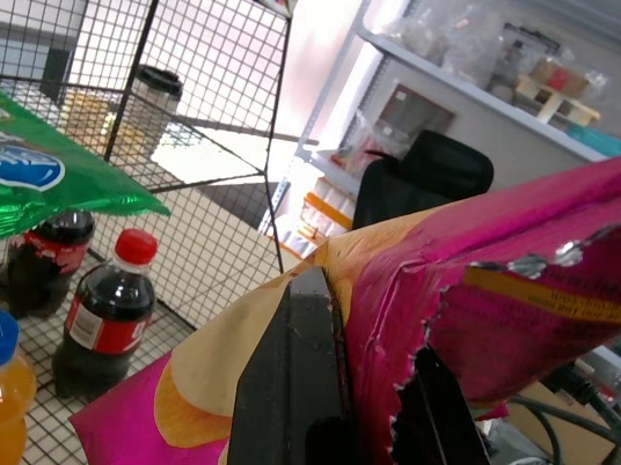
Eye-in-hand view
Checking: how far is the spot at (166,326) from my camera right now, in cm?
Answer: 48.4 centimetres
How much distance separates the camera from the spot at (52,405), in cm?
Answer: 34.8 centimetres
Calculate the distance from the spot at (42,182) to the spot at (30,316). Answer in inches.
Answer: 10.5 inches
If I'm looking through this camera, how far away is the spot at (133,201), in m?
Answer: 0.226 metres
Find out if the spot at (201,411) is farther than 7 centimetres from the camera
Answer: yes
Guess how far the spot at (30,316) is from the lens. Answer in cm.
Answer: 39.6 centimetres
